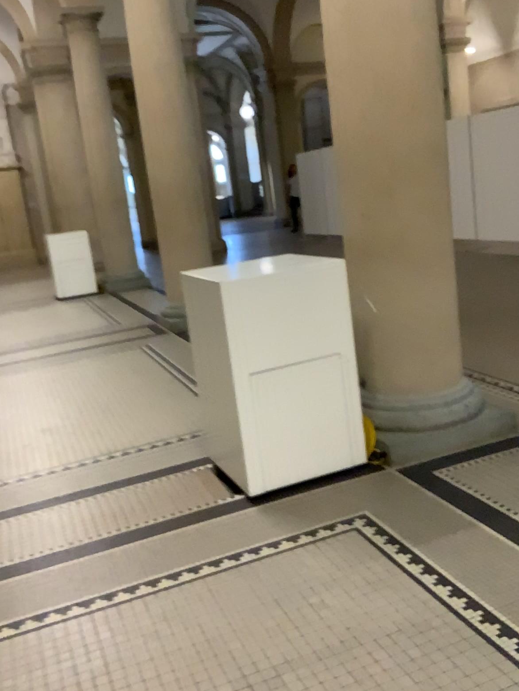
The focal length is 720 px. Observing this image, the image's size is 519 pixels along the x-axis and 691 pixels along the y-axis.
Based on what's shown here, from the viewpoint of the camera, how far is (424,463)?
336cm

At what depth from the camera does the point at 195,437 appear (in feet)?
13.4

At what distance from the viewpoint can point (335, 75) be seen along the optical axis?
127 inches

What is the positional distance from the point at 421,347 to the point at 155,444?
1592 millimetres

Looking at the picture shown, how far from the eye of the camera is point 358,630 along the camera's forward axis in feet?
7.25

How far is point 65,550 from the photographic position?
9.68 feet

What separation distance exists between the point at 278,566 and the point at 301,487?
0.68m

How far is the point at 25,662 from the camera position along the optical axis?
7.45 feet

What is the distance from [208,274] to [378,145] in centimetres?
99

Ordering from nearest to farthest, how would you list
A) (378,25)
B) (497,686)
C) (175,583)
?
(497,686) < (175,583) < (378,25)

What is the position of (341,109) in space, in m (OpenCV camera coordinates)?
(0.38, -1.09, 3.26)

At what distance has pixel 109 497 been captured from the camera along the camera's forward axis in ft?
11.2

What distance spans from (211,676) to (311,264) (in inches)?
68.6

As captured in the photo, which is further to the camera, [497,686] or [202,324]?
[202,324]

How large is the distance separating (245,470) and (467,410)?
1157 millimetres

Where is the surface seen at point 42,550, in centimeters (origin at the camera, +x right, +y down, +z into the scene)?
(-89, 84, 298)

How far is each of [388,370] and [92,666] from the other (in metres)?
1.92

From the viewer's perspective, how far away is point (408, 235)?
10.9 ft

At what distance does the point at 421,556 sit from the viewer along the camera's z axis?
255 centimetres

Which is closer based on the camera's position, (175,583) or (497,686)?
(497,686)

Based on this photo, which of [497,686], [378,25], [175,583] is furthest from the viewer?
[378,25]

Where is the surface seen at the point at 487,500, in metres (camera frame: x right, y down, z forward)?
(0.91, 0.62, 2.90)
